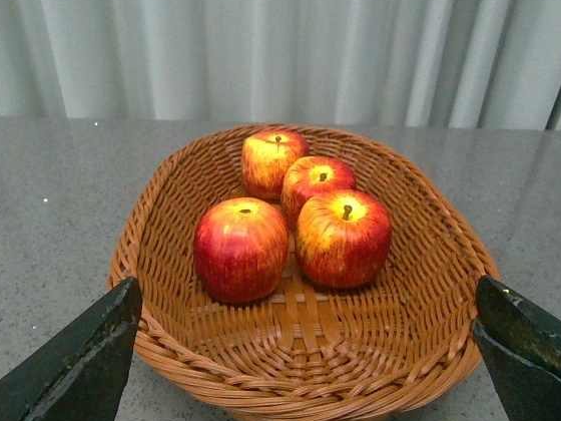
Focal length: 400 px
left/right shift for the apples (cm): 2.3 to the left
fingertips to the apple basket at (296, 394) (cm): 8.8
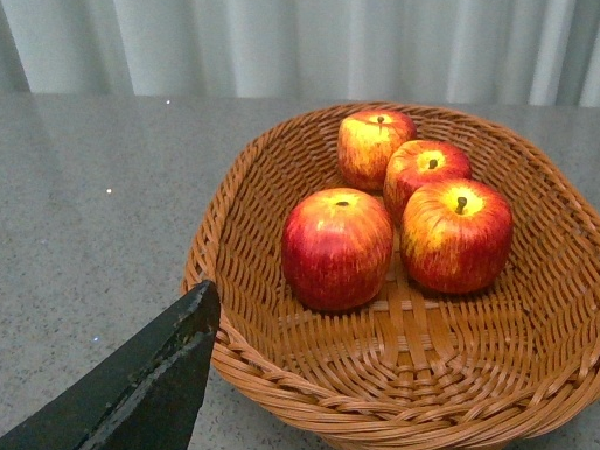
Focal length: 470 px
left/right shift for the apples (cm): 4.3 to the right
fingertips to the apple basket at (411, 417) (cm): 8.7
